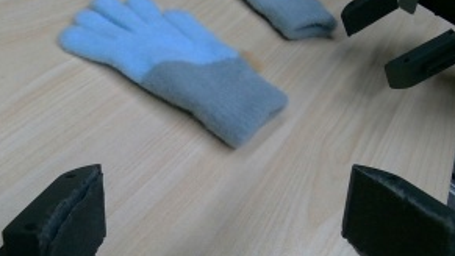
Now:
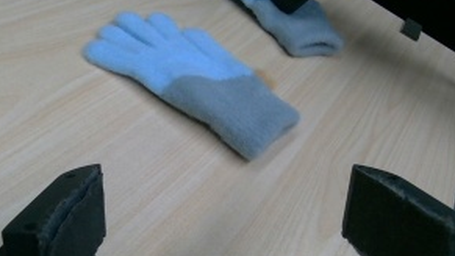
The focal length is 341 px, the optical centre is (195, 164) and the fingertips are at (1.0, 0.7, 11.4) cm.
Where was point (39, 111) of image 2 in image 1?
[12, 105]
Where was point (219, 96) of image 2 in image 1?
[202, 81]
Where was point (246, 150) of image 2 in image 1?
[231, 138]
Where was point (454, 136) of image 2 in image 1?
[450, 115]
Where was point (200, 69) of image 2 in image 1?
[182, 53]
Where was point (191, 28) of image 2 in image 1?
[173, 10]
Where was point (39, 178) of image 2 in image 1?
[13, 177]
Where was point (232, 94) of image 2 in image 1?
[216, 79]
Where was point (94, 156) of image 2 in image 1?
[71, 151]
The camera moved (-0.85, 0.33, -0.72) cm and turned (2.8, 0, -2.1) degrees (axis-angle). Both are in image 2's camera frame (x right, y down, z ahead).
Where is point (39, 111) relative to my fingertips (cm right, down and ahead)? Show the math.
In image 1: (12, 105)
Lens distortion: small
With the camera's turn undone = (12, 105) rotated by (-2.8, 0, 2.1) degrees = (15, 115)
Parallax in x = 15 - 39 = -24 px
Pixels from centre = 15 - 195 = -180 px
Depth = (focal length * move right - pixels from centre * move ahead) / parallax = (341 * (-0.85) - (-180) * (-0.72)) / (-24) = (-289.85 - 129.6) / (-24) = -419.45 / (-24) = 17.5 cm
Right of the camera = (x - centre x) * depth / focal length = (39 - 195) * 17.5 / 341 = -8.0 cm
Down from the camera = (y - centre y) * depth / focal length = (111 - 164) * 17.5 / 341 = -2.7 cm
From the fingertips = (right, down, depth) - fingertips = (-8.0, -2.7, 17.5) - (1.0, 0.7, 11.4) = (-9.0, -3.4, 6.1) cm
Would the fingertips close on that exact spot? no
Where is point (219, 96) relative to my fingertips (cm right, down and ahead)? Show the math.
In image 1: (202, 81)
Lens distortion: small
With the camera's turn undone = (202, 81) rotated by (-2.8, 0, 2.1) degrees = (205, 99)
Parallax in x = 205 - 219 = -14 px
Pixels from centre = 205 - 195 = 10 px
Depth = (focal length * move right - pixels from centre * move ahead) / parallax = (341 * (-0.85) - 10 * (-0.72)) / (-14) = (-289.85 - (-7.2)) / (-14) = -282.65 / (-14) = 20.2 cm
Right of the camera = (x - centre x) * depth / focal length = (219 - 195) * 20.2 / 341 = 1.4 cm
Down from the camera = (y - centre y) * depth / focal length = (96 - 164) * 20.2 / 341 = -4.0 cm
From the fingertips = (right, down, depth) - fingertips = (1.4, -4.0, 20.2) - (1.0, 0.7, 11.4) = (0.4, -4.7, 8.8) cm
Would the fingertips close on that exact spot? no
